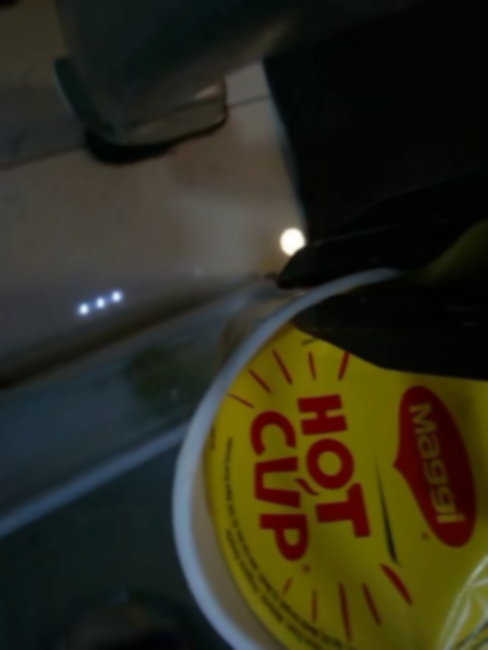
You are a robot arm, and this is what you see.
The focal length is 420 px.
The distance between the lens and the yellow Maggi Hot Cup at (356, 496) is 102 mm.
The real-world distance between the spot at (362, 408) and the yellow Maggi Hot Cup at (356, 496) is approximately 21 mm.
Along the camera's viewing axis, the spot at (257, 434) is 101 mm out.
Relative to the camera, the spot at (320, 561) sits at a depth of 97 mm.
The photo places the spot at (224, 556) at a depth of 94 mm.
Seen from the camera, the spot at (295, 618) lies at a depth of 95 mm.
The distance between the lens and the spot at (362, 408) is 105 mm.
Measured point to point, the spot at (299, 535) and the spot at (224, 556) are 18 mm apart.
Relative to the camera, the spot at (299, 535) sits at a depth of 98 mm.
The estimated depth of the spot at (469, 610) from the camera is 97 mm.
